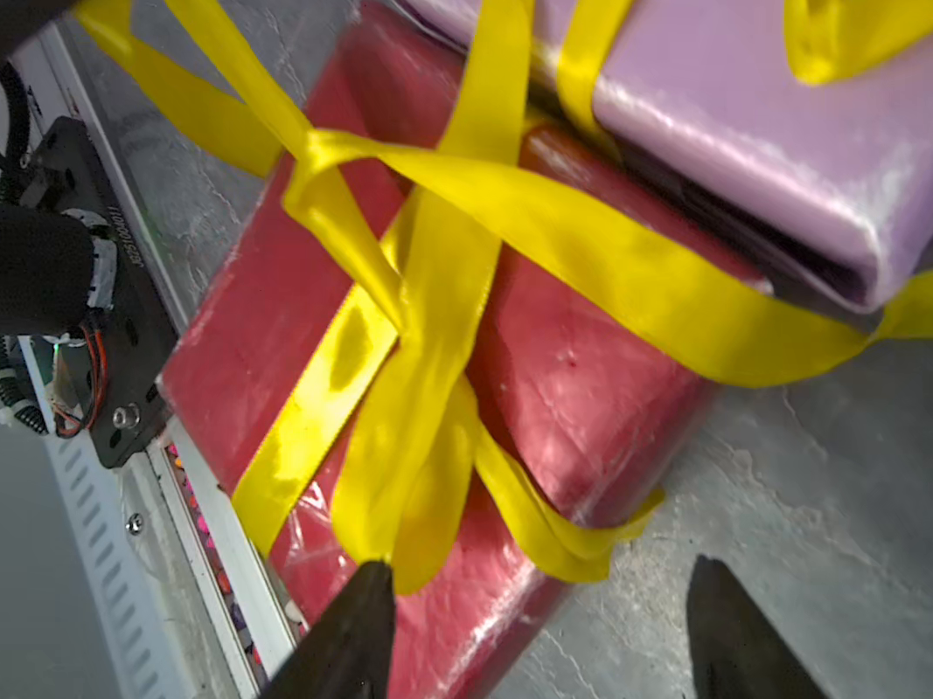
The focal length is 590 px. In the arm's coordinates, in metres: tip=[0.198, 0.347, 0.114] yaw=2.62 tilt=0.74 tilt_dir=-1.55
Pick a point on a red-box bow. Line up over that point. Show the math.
Red-box bow: at (328, 155)
Going straight down, the gripper lands at: (624, 526)
Gap right in the image: about -0.054 m
Gap up in the image: about 0.078 m
Image right, in the arm's axes = (cos(yaw), sin(yaw)) = (cos(2.62), sin(2.62)) = (-0.867, 0.498)
Image up, in the arm's axes = (-sin(yaw), cos(yaw)) = (-0.498, -0.867)
Move = gap right * image right + gap up * image up = -0.054 * (-0.867, 0.498) + 0.078 * (-0.498, -0.867) = (0.008, -0.095) m
Target = tip + move = (0.198, 0.347) + (0.008, -0.095) = (0.206, 0.252) m
Distance to move = sqrt(0.008^2 + (-0.095)^2) = 0.095 m
Lined up before moving (within 0.02 m)? 0.095 >= 0.02, so no
